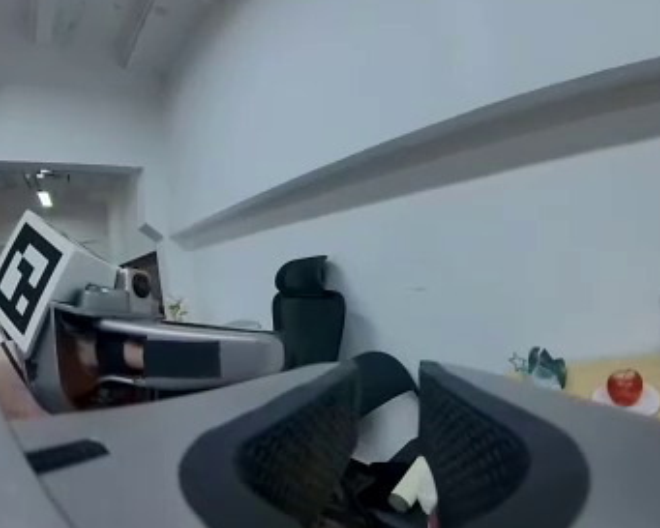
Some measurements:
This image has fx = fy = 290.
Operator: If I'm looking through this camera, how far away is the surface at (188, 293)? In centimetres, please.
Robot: 277.8 cm.
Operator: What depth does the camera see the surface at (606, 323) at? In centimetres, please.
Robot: 60.5 cm.
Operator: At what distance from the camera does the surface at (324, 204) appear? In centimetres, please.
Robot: 133.0 cm.
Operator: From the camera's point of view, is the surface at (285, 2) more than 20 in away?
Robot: Yes.
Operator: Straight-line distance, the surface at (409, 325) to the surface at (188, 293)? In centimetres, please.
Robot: 236.1 cm.
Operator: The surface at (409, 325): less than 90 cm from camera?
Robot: No.
